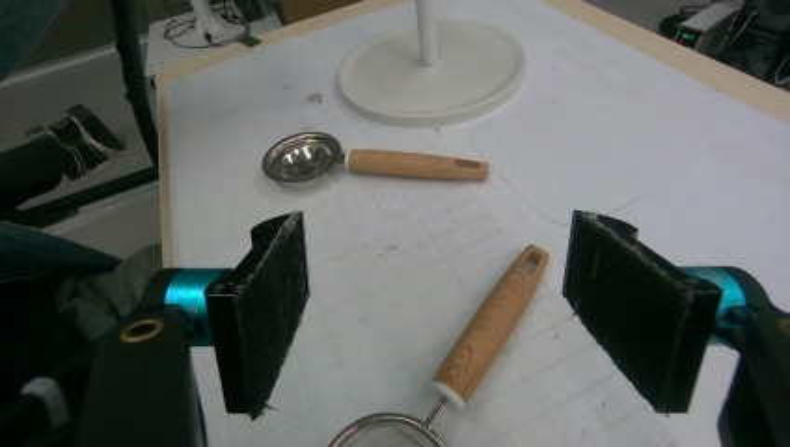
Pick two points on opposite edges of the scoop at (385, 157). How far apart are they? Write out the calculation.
Real size ≈ 17.3 cm
Endpoints: (265, 157), (451, 157)
Apparent size = 451 − 265 = 186 px
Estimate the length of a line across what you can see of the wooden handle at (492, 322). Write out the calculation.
Real size ≈ 2.1 cm
Endpoints: (478, 313), (509, 333)
Apparent size = √((509 − 478)² + (333 − 313)²) = 37 px
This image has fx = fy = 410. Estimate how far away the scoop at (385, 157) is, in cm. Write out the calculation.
Depth = focal length × real size / apparent size = 410 × 17.3 / 186 = 38.1 cm
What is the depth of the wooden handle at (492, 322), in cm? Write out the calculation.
Depth = focal length × real size / apparent size = 410 × 2.1 / 37 = 23.3 cm
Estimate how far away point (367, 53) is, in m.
0.492
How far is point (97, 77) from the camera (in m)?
2.163
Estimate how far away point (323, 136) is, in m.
0.390
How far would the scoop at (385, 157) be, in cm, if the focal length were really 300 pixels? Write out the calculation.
Depth = focal length × real size / apparent size = 300 × 17.3 / 186 = 27.9 cm
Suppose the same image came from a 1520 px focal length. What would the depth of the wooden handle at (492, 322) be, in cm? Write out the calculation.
Depth = focal length × real size / apparent size = 1520 × 2.1 / 37 = 86.3 cm
